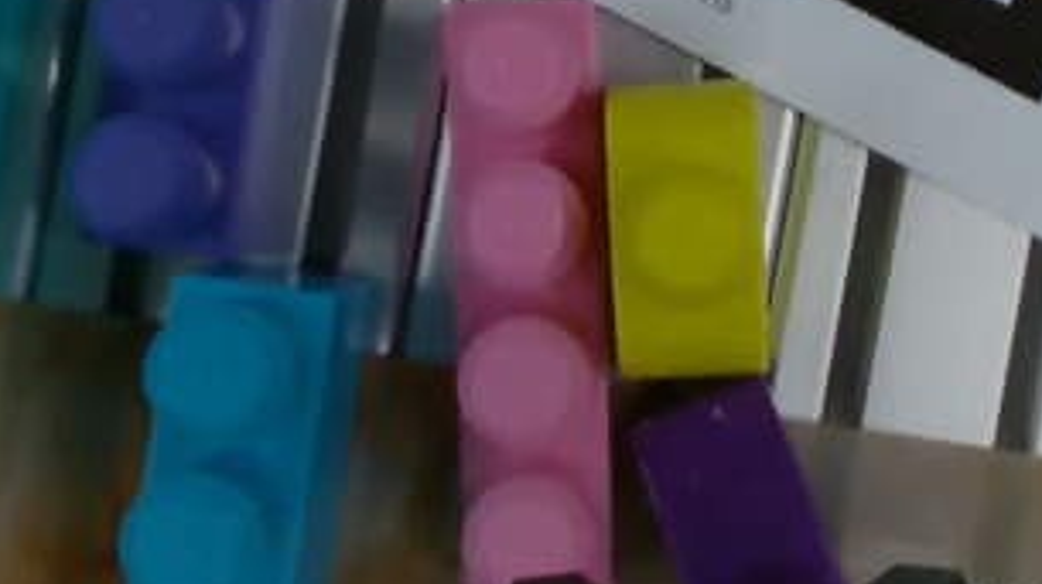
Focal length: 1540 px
<question>Any idea how wide the yellow block at (681, 131) is (mm)? Leave out the unit.</question>
<answer>29</answer>
<question>What's the physical length of the yellow block at (681, 131) (mm)? Leave out the unit.</question>
<answer>59</answer>
<question>Estimate how far from the lens the pink block at (531, 227) is. Measure in mm. Leave out the unit.</question>
<answer>305</answer>
